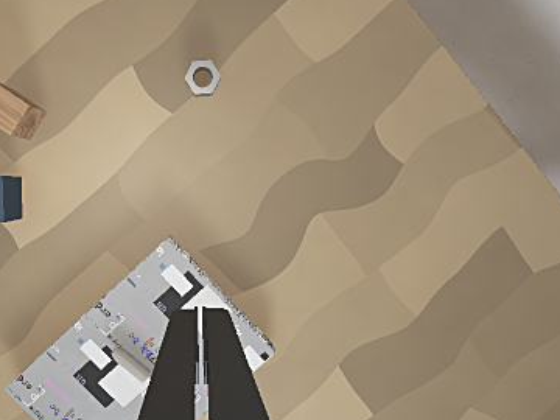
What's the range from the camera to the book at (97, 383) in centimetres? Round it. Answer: It's 35 cm away.
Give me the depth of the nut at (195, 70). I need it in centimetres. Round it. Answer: I'd estimate 36 cm.
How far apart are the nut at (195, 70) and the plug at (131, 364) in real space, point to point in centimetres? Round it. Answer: It's about 25 cm.
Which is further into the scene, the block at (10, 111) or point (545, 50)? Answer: I'd go with point (545, 50).
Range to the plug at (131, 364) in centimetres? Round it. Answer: Around 34 cm.
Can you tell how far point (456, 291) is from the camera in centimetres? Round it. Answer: It's about 43 cm away.
